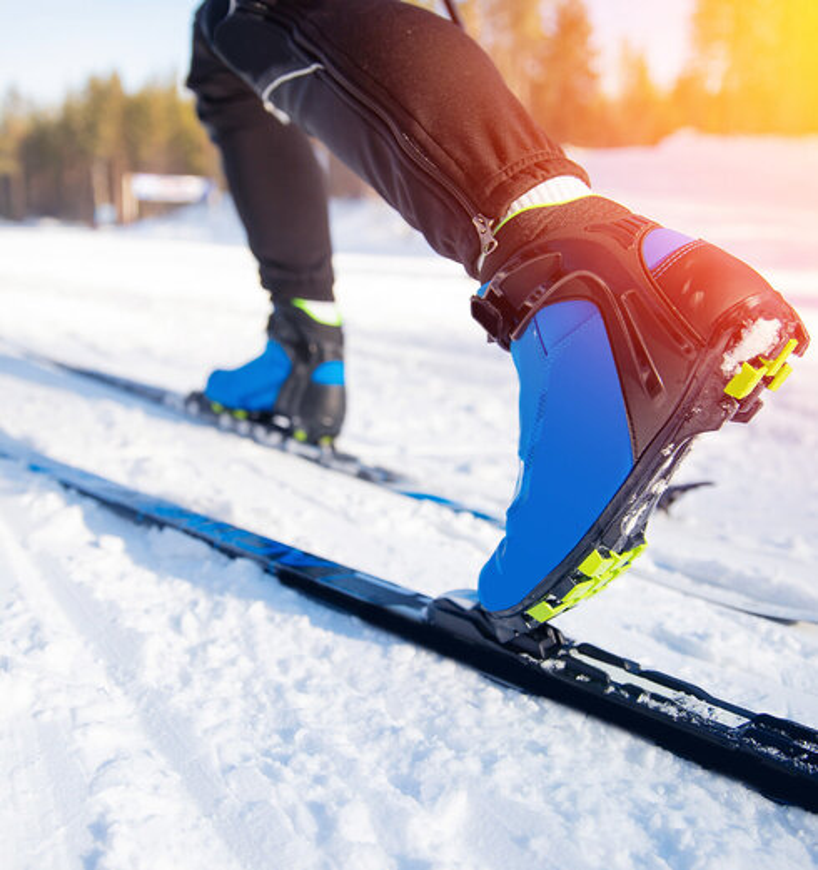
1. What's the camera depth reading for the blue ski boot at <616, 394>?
approx. 0.685 m
